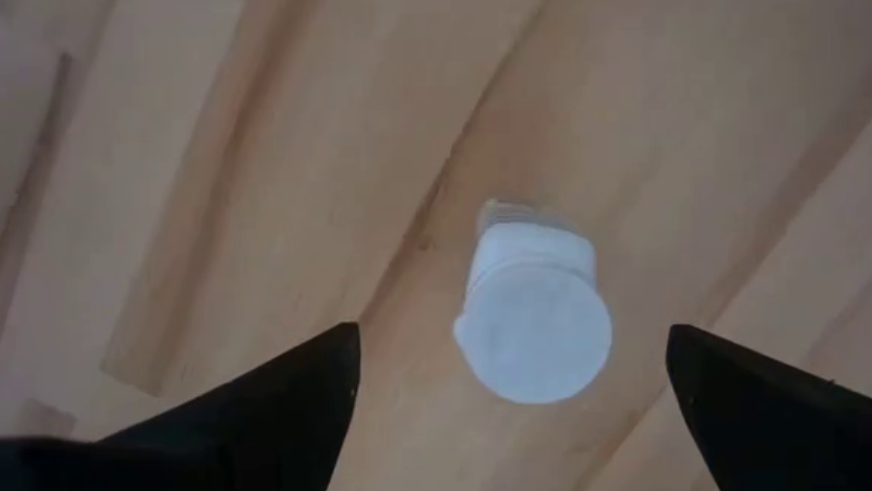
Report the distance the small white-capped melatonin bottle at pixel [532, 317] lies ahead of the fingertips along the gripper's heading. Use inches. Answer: Roughly 0.6 in.
